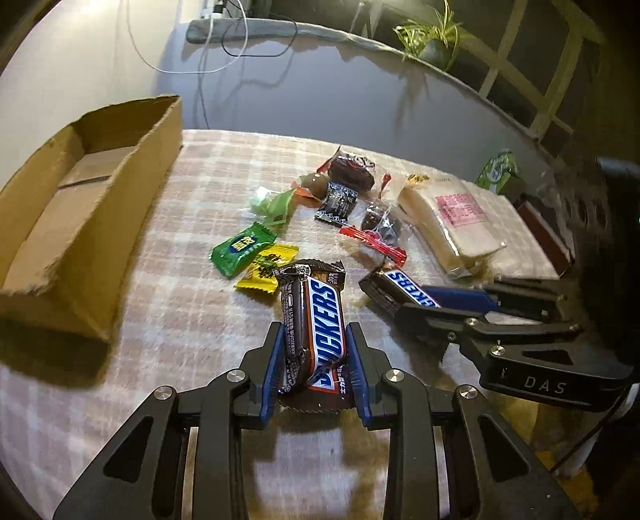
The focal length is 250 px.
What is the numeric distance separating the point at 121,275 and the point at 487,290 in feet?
0.765

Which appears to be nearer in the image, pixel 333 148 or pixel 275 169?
pixel 275 169

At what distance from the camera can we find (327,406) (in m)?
0.087

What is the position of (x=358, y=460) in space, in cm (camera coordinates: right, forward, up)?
(2.1, 9.3, -9.6)

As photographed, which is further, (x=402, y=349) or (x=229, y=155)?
(x=229, y=155)

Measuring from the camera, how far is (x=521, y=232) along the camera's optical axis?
309 millimetres

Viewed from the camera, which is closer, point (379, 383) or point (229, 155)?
point (379, 383)

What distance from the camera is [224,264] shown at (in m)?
0.144

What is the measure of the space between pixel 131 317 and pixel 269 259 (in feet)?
0.302

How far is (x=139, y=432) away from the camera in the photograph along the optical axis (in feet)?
0.151

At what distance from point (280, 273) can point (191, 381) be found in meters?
0.071

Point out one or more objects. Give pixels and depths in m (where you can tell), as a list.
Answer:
- checked cloth (180, 320): 0.117 m
- red strip wrapper (371, 239): 0.164 m
- plant (433, 36)
- green candy (242, 249): 0.151 m

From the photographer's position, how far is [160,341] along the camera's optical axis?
106 mm

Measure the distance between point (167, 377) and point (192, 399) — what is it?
44 mm

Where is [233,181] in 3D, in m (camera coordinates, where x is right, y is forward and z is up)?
(-0.073, 0.202, 0.075)

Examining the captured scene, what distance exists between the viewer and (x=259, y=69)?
465 millimetres

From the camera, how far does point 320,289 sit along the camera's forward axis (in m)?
0.116

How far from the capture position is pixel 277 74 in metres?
0.484
